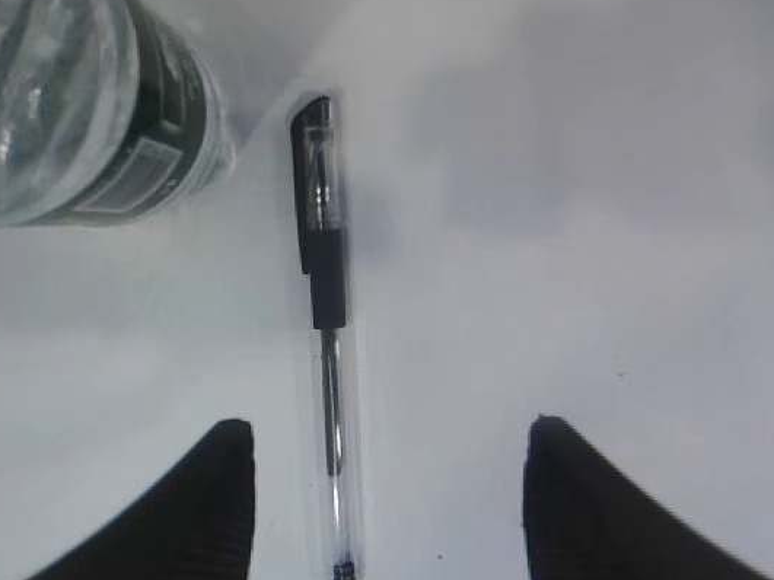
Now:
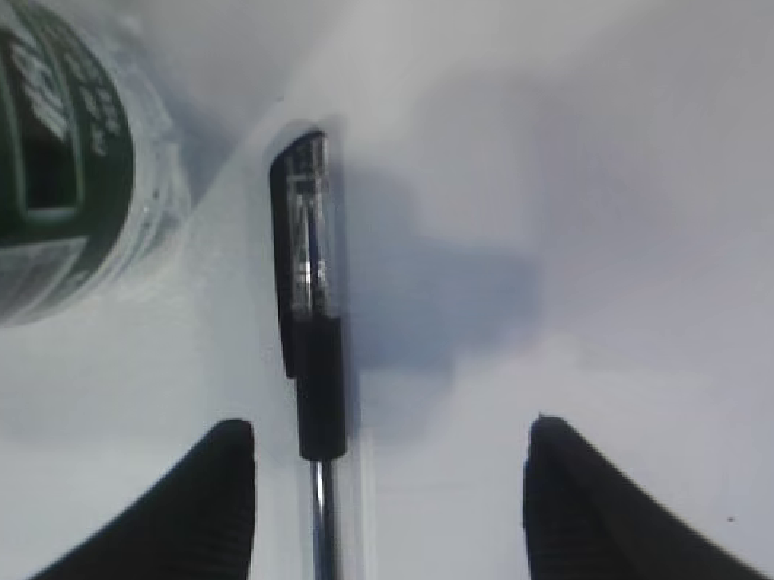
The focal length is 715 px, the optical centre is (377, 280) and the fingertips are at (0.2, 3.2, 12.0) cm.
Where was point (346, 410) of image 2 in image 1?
[346, 294]
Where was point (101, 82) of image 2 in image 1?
[187, 56]
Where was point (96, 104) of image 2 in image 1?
[187, 66]
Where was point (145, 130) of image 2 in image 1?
[210, 91]
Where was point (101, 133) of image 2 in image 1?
[191, 85]
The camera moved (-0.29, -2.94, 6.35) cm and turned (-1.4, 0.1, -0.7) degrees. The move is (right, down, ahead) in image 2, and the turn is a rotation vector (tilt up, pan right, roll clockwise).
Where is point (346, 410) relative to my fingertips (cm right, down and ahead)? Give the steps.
Match in image 1: (346, 294)
Lens distortion: small
Without the rotation = (346, 294) rotated by (1.4, -0.1, 0.7) degrees = (345, 276)
Disparity in y = 276 - 410 = -134 px
Pixels from centre = 276 - 280 = -4 px
Depth = (focal length * move down - pixels from centre * move ahead) / disparity = (715 * (-2.94) - (-4) * 6.35) / (-134) = (-2102.1 - (-25.4)) / (-134) = -2076.7 / (-134) = 15.5 cm
Right of the camera = (x - centre x) * depth / focal length = (346 - 377) * 15.5 / 715 = -0.7 cm
Down from the camera = (y - centre y) * depth / focal length = (410 - 280) * 15.5 / 715 = 2.8 cm
Offset = (right, down, depth) - fingertips = (-0.7, 2.8, 15.5) - (0.2, 3.2, 12.0) = (-0.9, -0.4, 3.5) cm
If I closed now, would that point be between the fingertips? no
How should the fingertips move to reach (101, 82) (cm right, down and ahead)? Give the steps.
Match in image 1: (187, 56)
Lens distortion: small
Without the rotation = (187, 56) rotated by (1.4, -0.1, 0.7) degrees = (187, 34)
Disparity in x = 187 - 101 = 86 px
Pixels from centre = 187 - 377 = -190 px
Depth = (focal length * move right - pixels from centre * move ahead) / disparity = (715 * (-0.29) - (-190) * 6.35) / 86 = (-207.35 - (-1206.5)) / 86 = 999.15 / 86 = 11.6 cm
Right of the camera = (x - centre x) * depth / focal length = (101 - 377) * 11.6 / 715 = -4.5 cm
Down from the camera = (y - centre y) * depth / focal length = (82 - 280) * 11.6 / 715 = -3.2 cm
Offset = (right, down, depth) - fingertips = (-4.5, -3.2, 11.6) - (0.2, 3.2, 12.0) = (-4.7, -6.4, -0.4) cm
If I closed now, would that point be between the fingertips? no
